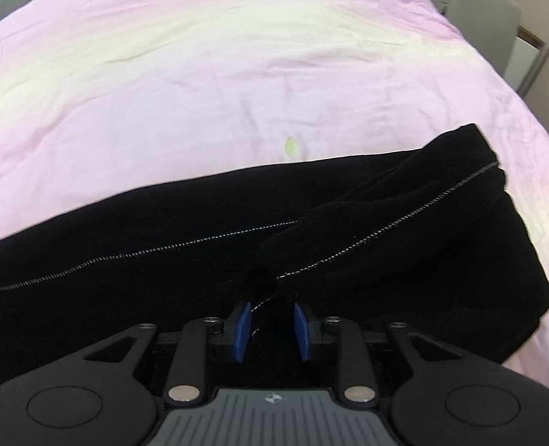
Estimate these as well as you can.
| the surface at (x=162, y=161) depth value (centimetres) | 25.5 |
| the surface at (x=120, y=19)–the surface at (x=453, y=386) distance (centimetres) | 62.5 |
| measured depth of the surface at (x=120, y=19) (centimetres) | 39.6 |
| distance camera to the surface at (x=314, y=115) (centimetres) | 30.3 |
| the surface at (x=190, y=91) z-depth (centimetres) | 30.8 |
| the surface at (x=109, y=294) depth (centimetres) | 15.7 |
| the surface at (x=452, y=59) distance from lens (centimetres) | 45.9 |
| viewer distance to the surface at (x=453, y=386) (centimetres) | 5.4 |
